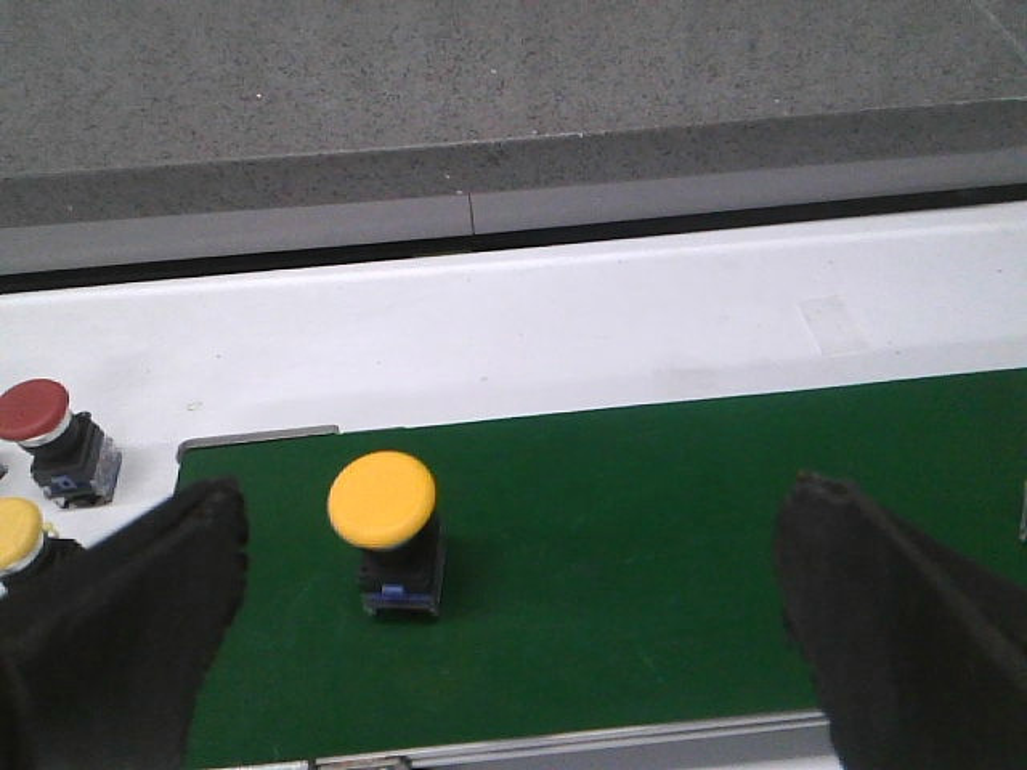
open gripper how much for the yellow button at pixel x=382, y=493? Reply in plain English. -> Roughly 3.8 centimeters.
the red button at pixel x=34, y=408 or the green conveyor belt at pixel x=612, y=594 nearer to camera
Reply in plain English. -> The green conveyor belt, I think.
